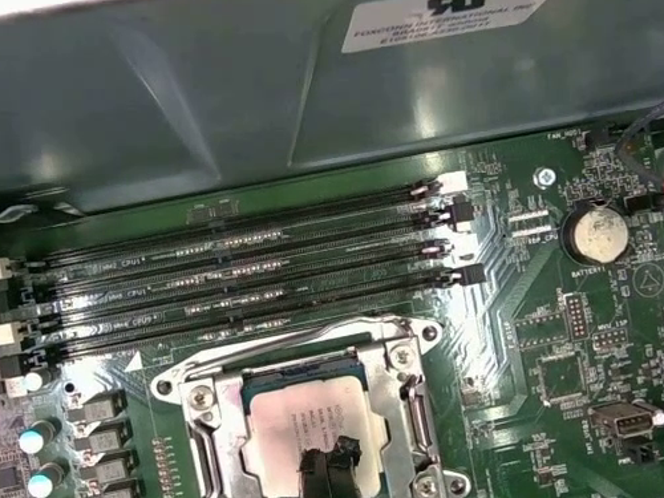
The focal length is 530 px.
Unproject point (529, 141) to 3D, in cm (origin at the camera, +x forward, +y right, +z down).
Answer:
(19.9, 7.2, -3.9)

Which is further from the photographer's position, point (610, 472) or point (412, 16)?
point (610, 472)

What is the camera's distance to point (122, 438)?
17.4 cm

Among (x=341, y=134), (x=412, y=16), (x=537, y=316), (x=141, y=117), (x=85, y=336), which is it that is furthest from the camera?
(x=537, y=316)

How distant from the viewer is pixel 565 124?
0.647 ft

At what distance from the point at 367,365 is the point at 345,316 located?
18mm

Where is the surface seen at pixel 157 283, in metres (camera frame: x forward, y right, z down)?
(0.179, -0.061, 0.012)

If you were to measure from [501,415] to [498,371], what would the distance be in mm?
16

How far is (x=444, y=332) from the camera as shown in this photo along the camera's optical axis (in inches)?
7.57

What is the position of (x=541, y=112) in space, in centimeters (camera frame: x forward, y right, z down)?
(16.9, 6.5, -4.2)

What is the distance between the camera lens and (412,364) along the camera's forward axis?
18.5cm

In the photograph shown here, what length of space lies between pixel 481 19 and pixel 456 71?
0.080 ft

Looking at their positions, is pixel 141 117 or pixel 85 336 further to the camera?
pixel 85 336

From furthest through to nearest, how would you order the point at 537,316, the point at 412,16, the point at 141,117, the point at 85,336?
1. the point at 537,316
2. the point at 85,336
3. the point at 141,117
4. the point at 412,16

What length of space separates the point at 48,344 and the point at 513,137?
0.18 m

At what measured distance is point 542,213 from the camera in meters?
0.20

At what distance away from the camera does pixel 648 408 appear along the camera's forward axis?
7.53 inches

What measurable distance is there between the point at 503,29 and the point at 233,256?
118 mm

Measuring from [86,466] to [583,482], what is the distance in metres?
0.18

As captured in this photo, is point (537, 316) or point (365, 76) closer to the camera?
point (365, 76)

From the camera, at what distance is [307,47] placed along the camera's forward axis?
3.14 inches

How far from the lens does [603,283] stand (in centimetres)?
20.1

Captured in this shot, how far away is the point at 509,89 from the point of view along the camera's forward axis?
130 mm
